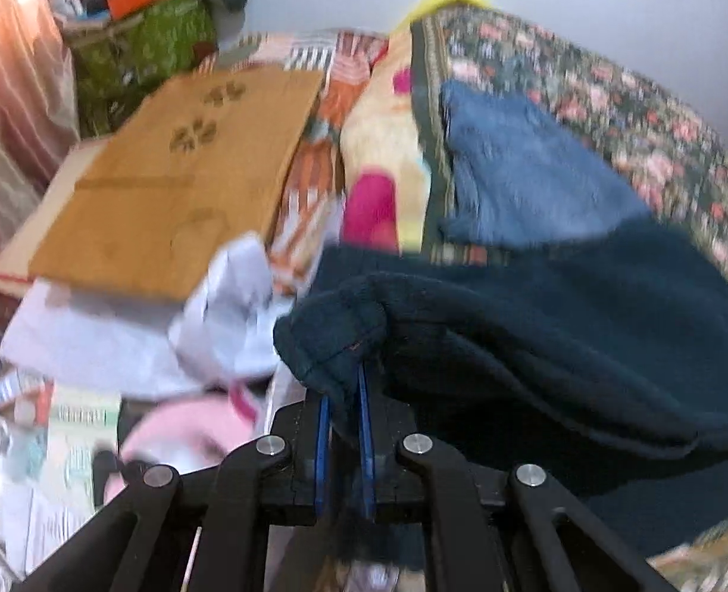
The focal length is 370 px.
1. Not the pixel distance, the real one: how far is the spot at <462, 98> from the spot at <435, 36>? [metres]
0.237 m
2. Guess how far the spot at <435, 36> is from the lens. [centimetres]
54.9 cm from the camera.
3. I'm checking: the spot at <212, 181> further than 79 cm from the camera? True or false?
false
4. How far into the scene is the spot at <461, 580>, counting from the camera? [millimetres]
I'd estimate 43 mm.
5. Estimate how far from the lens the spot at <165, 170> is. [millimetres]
410 mm, roughly.
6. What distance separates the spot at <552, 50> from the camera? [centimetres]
Estimated at 52.1 cm.
